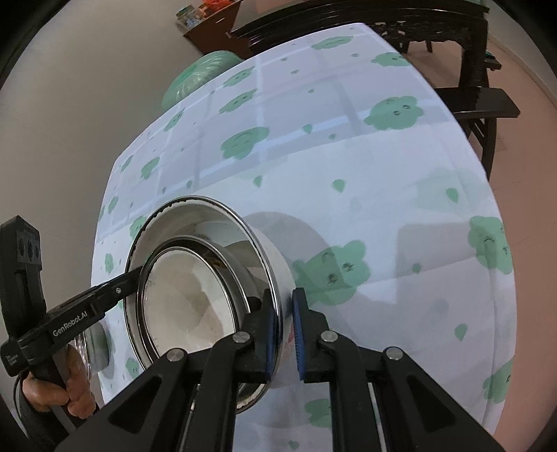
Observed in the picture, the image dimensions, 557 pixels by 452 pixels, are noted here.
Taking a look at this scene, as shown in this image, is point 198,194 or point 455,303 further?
point 198,194

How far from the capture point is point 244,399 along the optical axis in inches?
3.77

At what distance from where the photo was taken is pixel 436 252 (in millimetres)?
126

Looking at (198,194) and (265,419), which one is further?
(198,194)

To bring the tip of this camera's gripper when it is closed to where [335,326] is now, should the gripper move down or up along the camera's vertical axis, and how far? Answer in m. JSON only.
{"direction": "down", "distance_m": 0.030}

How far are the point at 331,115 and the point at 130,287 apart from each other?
0.836ft

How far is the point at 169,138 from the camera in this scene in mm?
341

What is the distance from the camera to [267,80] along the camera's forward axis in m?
0.26

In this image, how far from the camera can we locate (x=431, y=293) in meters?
0.12

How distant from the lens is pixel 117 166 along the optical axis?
476 millimetres

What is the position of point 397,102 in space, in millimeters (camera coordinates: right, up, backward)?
(119, 140, -162)

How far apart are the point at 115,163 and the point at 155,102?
876mm

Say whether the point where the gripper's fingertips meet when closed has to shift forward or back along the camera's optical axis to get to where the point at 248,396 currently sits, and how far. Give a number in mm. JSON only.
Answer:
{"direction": "back", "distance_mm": 33}

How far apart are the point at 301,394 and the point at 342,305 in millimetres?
86

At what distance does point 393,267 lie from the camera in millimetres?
140

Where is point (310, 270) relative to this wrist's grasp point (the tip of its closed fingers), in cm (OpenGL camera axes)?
(2.3, 1.1, -3.9)

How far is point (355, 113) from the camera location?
18.1 centimetres

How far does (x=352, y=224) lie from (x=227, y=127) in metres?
0.22

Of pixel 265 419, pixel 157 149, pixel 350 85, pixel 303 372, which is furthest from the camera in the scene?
pixel 157 149

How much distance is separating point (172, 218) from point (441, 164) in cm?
22.7

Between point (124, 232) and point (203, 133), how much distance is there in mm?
244

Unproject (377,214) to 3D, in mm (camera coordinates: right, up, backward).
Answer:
(75, 19, -154)

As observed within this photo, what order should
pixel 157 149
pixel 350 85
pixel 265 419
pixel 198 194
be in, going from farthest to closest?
pixel 157 149 → pixel 198 194 → pixel 350 85 → pixel 265 419

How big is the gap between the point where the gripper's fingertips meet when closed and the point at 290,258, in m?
0.05

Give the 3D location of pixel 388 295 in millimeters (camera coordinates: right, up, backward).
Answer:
(78, -41, -137)

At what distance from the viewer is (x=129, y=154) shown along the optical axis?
444 mm

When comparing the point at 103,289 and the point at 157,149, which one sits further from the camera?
the point at 157,149
